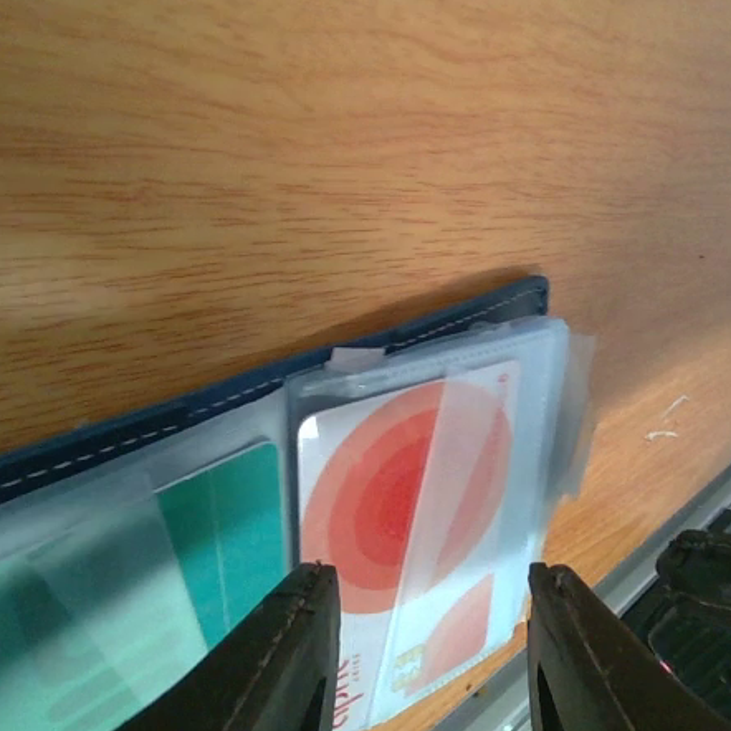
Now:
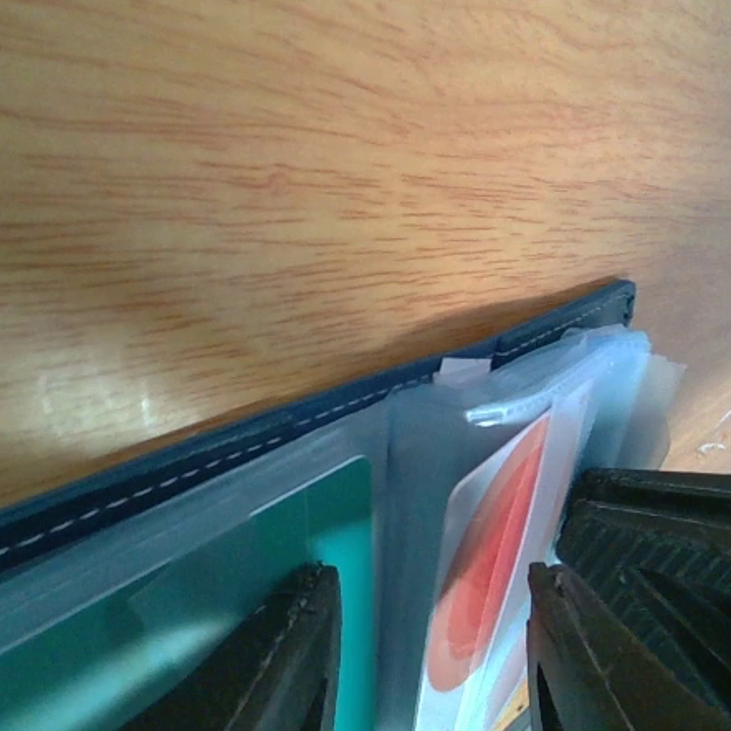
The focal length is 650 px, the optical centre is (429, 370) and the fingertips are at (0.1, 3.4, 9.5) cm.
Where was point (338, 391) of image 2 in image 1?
[230, 381]
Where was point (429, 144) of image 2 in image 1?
[302, 156]
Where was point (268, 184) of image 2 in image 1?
[137, 197]
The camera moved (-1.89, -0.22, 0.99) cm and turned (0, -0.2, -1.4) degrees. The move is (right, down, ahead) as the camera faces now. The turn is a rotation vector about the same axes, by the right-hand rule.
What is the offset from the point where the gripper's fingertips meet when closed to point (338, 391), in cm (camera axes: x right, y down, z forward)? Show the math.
Match in image 1: (230, 381)
Lens distortion: small
Without the rotation = (230, 381) rotated by (0, 0.2, 1.4) degrees = (232, 376)
Parallax in x = 232 - 338 = -106 px
Pixels from centre = 232 - 429 = -197 px
Depth = (focal length * move right - pixels from centre * move ahead) / parallax = (650 * (-1.89) - (-197) * 0.99) / (-106) = (-1228.5 - (-195.03)) / (-106) = -1033.47 / (-106) = 9.7 cm
Right of the camera = (x - centre x) * depth / focal length = (338 - 429) * 9.7 / 650 = -1.4 cm
Down from the camera = (y - centre y) * depth / focal length = (391 - 370) * 9.7 / 650 = 0.3 cm
From the fingertips = (right, down, depth) - fingertips = (-1.4, 0.3, 9.7) - (0.1, 3.4, 9.5) = (-1.5, -3.1, 0.2) cm
Between the fingers? no
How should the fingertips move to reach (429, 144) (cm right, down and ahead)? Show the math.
Match in image 1: (302, 156)
Lens distortion: small
Without the rotation = (302, 156) rotated by (0, 0.2, 1.4) degrees = (310, 153)
Parallax in x = 310 - 429 = -119 px
Pixels from centre = 310 - 429 = -119 px
Depth = (focal length * move right - pixels from centre * move ahead) / parallax = (650 * (-1.89) - (-119) * 0.99) / (-119) = (-1228.5 - (-117.81)) / (-119) = -1110.69 / (-119) = 9.3 cm
Right of the camera = (x - centre x) * depth / focal length = (429 - 429) * 9.3 / 650 = 0.0 cm
Down from the camera = (y - centre y) * depth / focal length = (144 - 370) * 9.3 / 650 = -3.2 cm
From the fingertips = (right, down, depth) - fingertips = (0.0, -3.2, 9.3) - (0.1, 3.4, 9.5) = (-0.1, -6.6, -0.2) cm
Between the fingers? no
